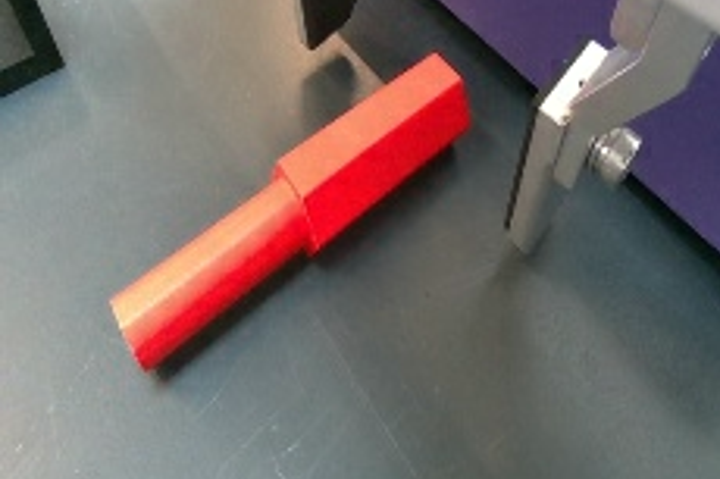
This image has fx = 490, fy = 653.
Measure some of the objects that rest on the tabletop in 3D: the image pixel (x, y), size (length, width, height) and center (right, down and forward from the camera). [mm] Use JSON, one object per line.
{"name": "red plastic peg", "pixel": [342, 170], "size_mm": [97, 17, 20], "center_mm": [-12, -8, 130]}

